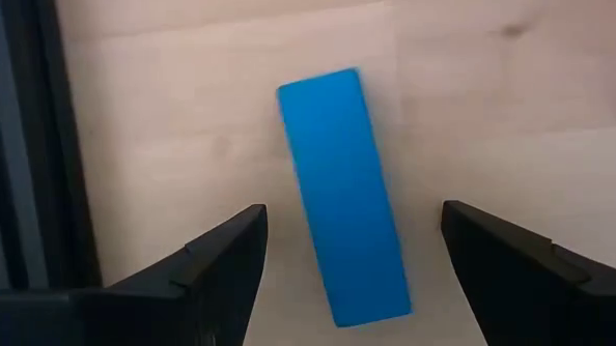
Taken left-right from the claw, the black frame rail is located 97 mm to the left.
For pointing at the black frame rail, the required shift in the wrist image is up.
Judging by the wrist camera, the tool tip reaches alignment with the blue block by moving up.
